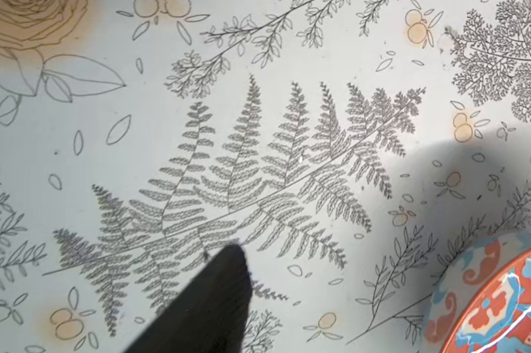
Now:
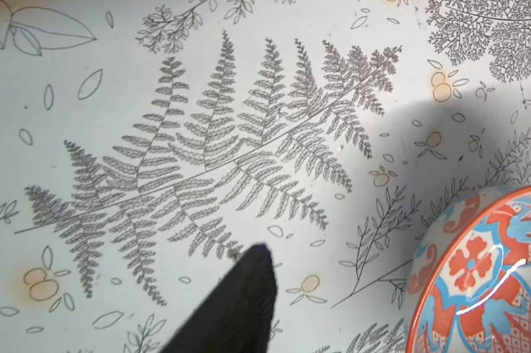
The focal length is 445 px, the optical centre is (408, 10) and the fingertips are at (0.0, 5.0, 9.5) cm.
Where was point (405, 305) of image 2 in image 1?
[419, 342]
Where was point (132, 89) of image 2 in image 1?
[159, 133]
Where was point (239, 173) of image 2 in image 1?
[261, 214]
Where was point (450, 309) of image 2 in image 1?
[463, 347]
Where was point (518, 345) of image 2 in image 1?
out of view
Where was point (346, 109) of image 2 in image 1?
[368, 151]
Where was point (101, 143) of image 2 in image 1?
[128, 187]
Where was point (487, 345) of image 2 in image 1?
out of view
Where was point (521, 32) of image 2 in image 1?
out of view
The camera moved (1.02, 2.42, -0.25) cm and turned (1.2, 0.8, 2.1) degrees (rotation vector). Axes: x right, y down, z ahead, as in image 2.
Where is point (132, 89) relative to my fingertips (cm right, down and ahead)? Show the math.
Match in image 1: (159, 133)
Lens distortion: small
Without the rotation = (159, 133) rotated by (-1.2, -0.8, -2.1) degrees = (154, 153)
Shift in y = 153 - 89 = 64 px
Pixels from centre = 153 - 10 = 143 px
Depth = (focal length × move down - pixels from centre × move ahead) / shift = (445 × 2.42 - 143 × (-0.25)) / 64 = (1076.9 - (-35.75)) / 64 = 1112.65 / 64 = 17.4 cm
Right of the camera ≈ -10.8 cm
Down from the camera ≈ 2.9 cm
Offset = (right, down, depth) - fingertips = (-10.8, 2.9, 17.4) - (0.0, 5.0, 9.5) = (-10.8, -2.1, 7.9) cm
Would the fingertips close on that exact spot? no
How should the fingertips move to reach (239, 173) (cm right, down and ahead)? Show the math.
Match in image 1: (261, 214)
Lens distortion: small
Without the rotation = (261, 214) rotated by (-1.2, -0.8, -2.1) degrees = (260, 232)
Shift in y = 232 - 173 = 59 px
Pixels from centre = 232 - 10 = 222 px
Depth = (focal length × move down - pixels from centre × move ahead) / shift = (445 × 2.42 - 222 × (-0.25)) / 59 = (1076.9 - (-55.5)) / 59 = 1132.4 / 59 = 19.2 cm
Right of the camera ≈ -7.4 cm
Down from the camera ≈ 6.6 cm
Offset = (right, down, depth) - fingertips = (-7.4, 6.6, 19.2) - (0.0, 5.0, 9.5) = (-7.4, 1.6, 9.7) cm
Would the fingertips close on that exact spot? no
